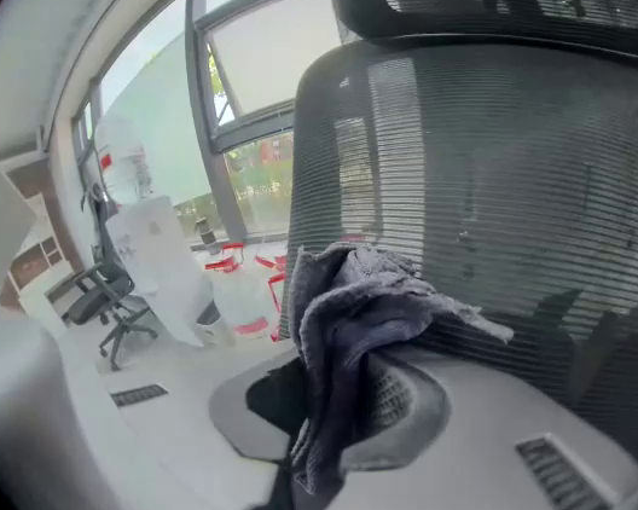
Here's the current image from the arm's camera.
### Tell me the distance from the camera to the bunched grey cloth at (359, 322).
around 3.3 inches

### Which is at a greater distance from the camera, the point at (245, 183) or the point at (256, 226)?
the point at (256, 226)

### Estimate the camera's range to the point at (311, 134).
around 7.0 inches

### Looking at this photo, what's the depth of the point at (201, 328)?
around 38.3 inches

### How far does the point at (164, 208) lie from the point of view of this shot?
around 32.1 inches

